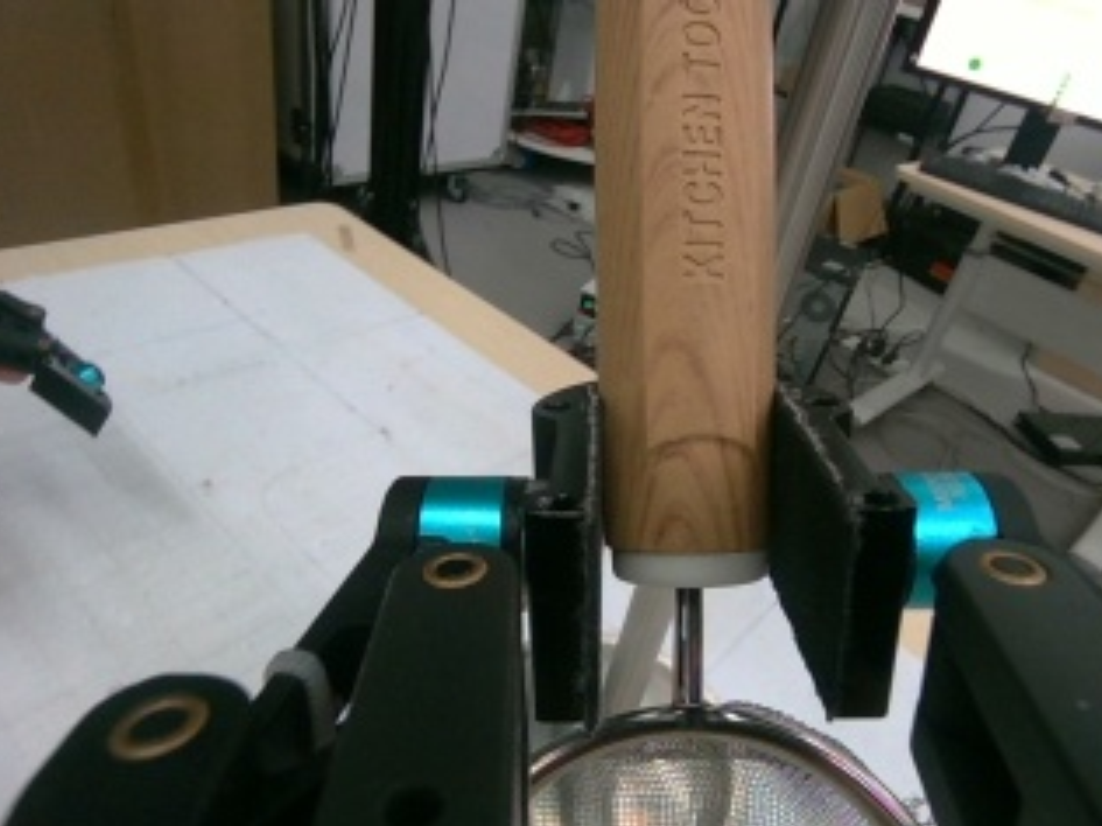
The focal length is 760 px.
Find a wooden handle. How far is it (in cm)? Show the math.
Position in the image: (683, 117)
Endpoints: (598, 294), (770, 292)
Size in pixels = √((770 - 598)² + (294 - 292)²) = 172 px
Real size ≈ 2.1 cm
Distance = focal length × real size / size in pixels = 760 × 2.1 / 172 = 9.3 cm
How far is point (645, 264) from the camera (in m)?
0.09
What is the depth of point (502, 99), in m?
2.62
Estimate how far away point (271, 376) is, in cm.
56.8
